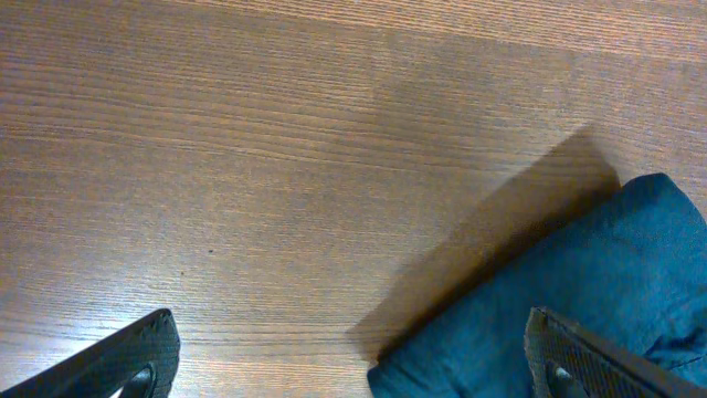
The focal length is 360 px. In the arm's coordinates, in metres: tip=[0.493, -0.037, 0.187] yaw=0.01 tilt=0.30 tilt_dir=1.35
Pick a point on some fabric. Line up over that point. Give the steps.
Fabric: at (614, 271)
Spot straight below the gripper: (336, 202)
Gap right in the picture: about 0.195 m
Gap up in the picture: about -0.039 m
Picture right, in the arm's axes = (cos(yaw), sin(yaw)) = (cos(0.01), sin(0.01)) = (1.000, 0.010)
Picture up, in the arm's axes = (-sin(yaw), cos(yaw)) = (-0.010, 1.000)
Move = gap right * picture right + gap up * picture up = 0.195 * (1.000, 0.010) + (-0.039) * (-0.010, 1.000) = (0.195, -0.037) m
Target = tip + move = (0.493, -0.037) + (0.195, -0.037) = (0.688, -0.074) m
Distance to move = sqrt(0.195^2 + (-0.037)^2) = 0.198 m
Already lined up (within 0.02 m)? 0.198 >= 0.02, so no
